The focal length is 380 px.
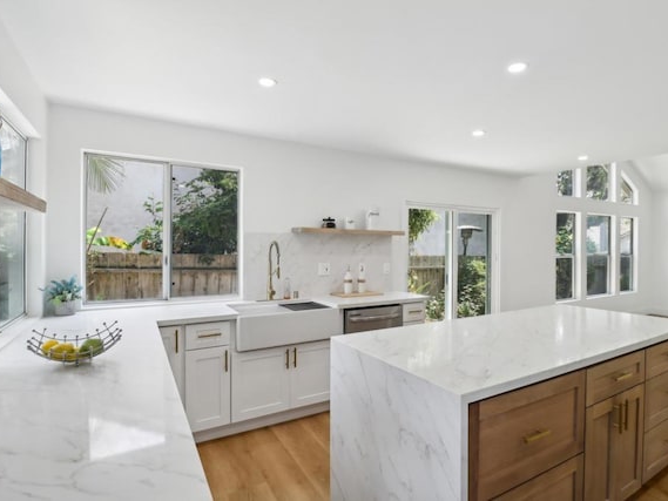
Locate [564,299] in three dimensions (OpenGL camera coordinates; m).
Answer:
(3.67, -0.79, -5.99)

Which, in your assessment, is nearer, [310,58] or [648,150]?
[310,58]

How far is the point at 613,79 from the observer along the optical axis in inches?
89.8

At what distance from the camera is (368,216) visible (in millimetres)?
3980

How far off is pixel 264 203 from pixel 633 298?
7396 mm

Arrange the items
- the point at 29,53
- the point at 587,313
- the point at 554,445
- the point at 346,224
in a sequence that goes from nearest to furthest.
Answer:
1. the point at 554,445
2. the point at 29,53
3. the point at 587,313
4. the point at 346,224

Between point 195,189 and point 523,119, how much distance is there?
280cm

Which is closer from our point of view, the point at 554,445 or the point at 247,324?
the point at 554,445

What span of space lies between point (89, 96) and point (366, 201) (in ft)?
8.39

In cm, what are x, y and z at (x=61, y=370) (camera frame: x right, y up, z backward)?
(-105, -46, -150)

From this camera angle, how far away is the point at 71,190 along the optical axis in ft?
9.27

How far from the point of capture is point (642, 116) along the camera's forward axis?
2904 mm

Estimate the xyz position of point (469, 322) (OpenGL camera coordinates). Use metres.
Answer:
(0.81, -0.43, -2.26)

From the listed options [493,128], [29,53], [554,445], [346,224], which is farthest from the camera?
[346,224]

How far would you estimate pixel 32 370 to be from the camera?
1.50 m

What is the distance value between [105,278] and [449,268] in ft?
12.3

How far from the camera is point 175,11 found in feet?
5.53

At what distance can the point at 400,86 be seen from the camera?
2.43 metres

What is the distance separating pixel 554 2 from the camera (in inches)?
62.4

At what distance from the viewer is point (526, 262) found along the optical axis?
17.6 feet

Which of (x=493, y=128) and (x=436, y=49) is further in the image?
(x=493, y=128)

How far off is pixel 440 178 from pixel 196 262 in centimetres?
299

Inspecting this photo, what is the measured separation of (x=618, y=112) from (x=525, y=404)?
2.60 m
